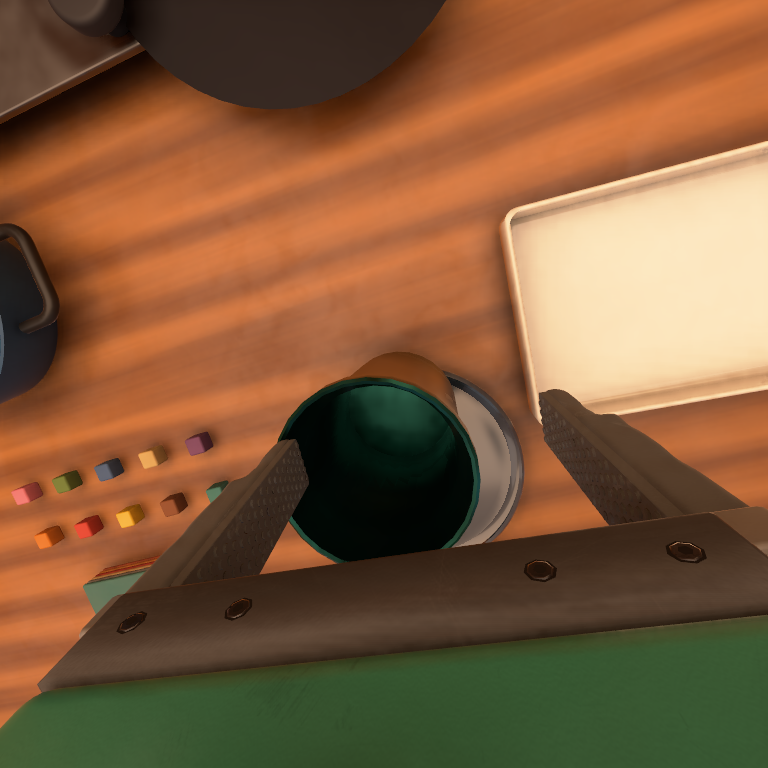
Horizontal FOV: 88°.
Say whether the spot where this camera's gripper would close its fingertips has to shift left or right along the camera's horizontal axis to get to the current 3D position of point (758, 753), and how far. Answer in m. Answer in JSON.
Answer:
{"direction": "right", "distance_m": 0.017}

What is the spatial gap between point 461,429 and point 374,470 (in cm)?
13.2

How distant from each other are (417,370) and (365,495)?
0.09m

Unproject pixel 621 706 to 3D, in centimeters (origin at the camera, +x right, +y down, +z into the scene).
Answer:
(2.4, 3.3, 4.1)

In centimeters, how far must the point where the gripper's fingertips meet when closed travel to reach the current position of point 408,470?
12.3

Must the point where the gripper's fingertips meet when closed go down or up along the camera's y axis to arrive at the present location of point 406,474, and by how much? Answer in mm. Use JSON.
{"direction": "down", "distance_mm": 41}

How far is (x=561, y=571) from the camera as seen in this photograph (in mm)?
60

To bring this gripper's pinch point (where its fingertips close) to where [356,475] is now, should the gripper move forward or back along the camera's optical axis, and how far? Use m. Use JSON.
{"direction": "forward", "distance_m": 0.093}

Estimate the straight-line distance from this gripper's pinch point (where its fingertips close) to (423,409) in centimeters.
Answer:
13.8

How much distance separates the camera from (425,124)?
29.5 centimetres

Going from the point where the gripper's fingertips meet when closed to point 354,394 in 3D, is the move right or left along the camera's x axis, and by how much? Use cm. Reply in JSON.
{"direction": "left", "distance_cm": 3.9}

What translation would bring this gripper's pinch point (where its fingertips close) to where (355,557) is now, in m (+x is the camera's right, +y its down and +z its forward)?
(-0.030, 0.063, 0.022)

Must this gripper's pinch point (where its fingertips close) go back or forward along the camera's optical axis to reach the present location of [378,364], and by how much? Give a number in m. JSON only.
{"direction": "forward", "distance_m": 0.074}

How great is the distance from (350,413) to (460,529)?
160 mm

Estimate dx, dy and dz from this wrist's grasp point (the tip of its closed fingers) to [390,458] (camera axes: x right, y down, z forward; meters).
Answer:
(-0.010, 0.035, 0.142)

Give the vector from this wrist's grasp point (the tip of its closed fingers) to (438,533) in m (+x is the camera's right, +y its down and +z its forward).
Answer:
(0.013, 0.051, 0.021)

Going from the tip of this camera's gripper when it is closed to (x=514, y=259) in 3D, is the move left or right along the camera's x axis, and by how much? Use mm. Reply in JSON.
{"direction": "right", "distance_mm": 76}

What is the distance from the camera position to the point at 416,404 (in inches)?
12.59

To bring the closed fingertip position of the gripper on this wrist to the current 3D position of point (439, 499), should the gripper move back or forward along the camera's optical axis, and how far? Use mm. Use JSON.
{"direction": "forward", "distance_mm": 43}

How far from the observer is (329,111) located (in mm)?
301
